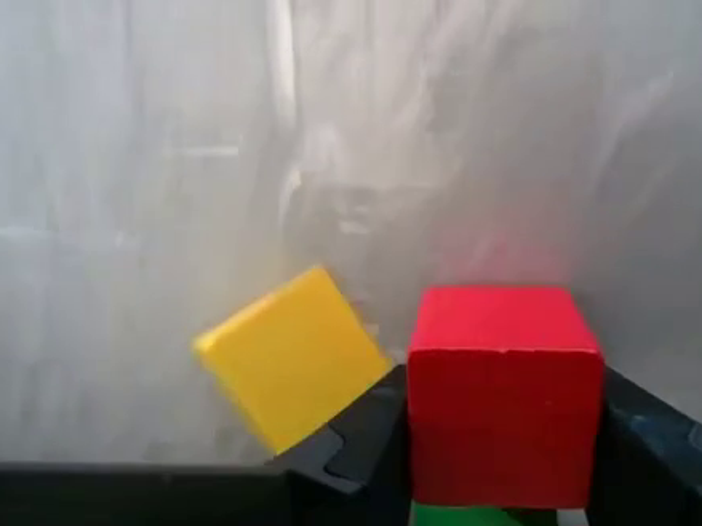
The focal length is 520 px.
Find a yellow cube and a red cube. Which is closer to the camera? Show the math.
Yellow cube: at (293, 355), depth ≈ 10.2 cm
Red cube: at (504, 392), depth ≈ 7.8 cm
Depths: 7.8 < 10.2
Answer: red cube
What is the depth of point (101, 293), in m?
0.12
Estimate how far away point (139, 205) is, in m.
0.11
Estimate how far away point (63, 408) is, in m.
0.13
